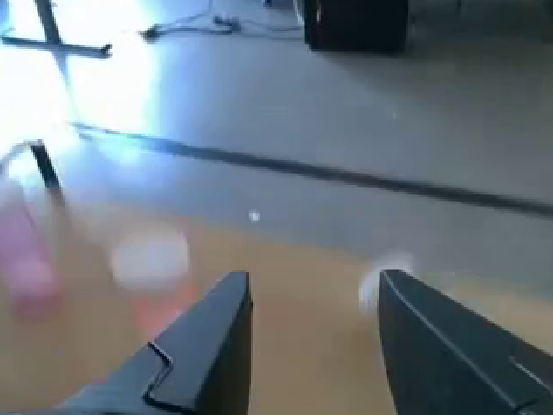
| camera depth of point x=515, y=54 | 259 cm |
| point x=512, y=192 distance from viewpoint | 183 cm |
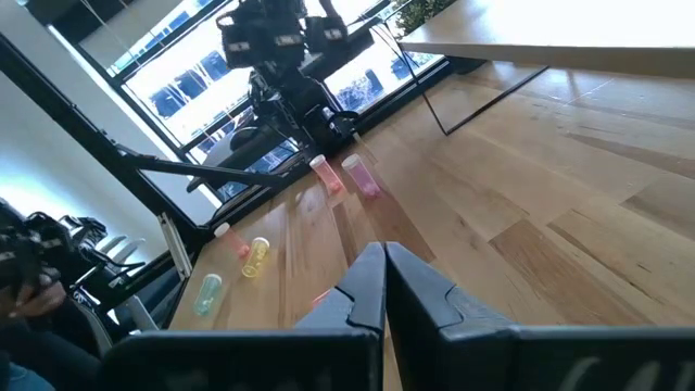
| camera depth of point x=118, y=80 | 318 cm |
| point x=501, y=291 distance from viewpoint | 26 cm |
